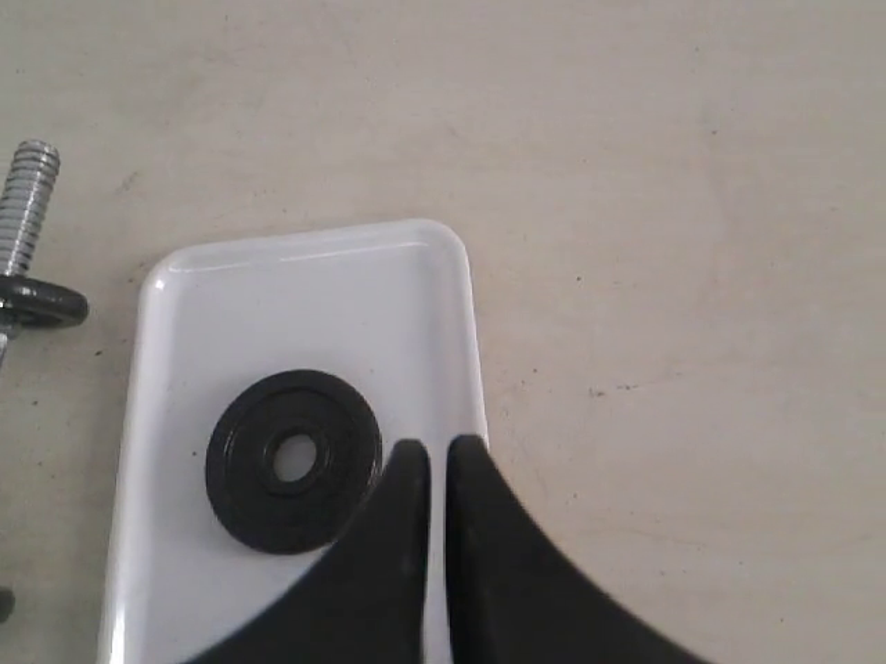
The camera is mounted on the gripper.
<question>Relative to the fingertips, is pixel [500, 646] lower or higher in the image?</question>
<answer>Pixel [500, 646] is lower in the image.</answer>
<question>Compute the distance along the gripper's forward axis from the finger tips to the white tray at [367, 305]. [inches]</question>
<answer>I'd say 10.9 in.</answer>
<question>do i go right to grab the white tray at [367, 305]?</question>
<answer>No.</answer>
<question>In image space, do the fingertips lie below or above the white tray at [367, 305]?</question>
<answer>In the picture, the fingertips are below the white tray at [367, 305].</answer>
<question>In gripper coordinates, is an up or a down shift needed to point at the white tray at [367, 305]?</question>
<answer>It's down in the gripper's frame.</answer>
